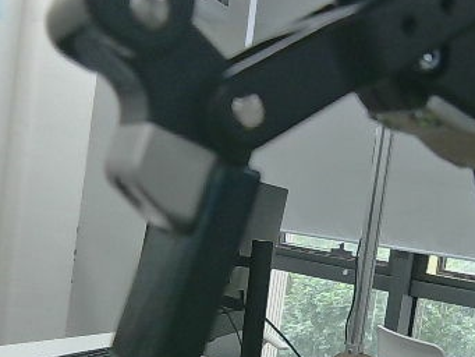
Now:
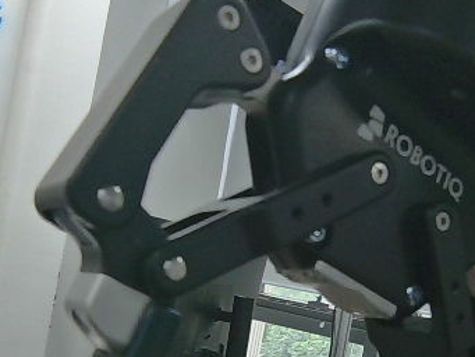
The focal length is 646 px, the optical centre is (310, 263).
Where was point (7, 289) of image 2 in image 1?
[27, 245]
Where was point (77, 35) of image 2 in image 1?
out of view
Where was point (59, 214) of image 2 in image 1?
moved
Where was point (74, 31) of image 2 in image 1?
out of view
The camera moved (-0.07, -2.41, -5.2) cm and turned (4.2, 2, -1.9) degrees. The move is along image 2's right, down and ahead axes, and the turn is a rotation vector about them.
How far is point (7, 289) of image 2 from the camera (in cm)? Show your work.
Match in image 1: (27, 245)
Lens distortion: small
With the camera's turn undone = (27, 245) rotated by (-4.2, -2, 1.9) degrees = (0, 283)
Shift in x = 0 - 7 = -7 px, too small to triangulate
Depth: about 230.0 cm
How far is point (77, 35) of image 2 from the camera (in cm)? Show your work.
Match in image 1: out of view, so can't triangulate
Depth: about 227.6 cm
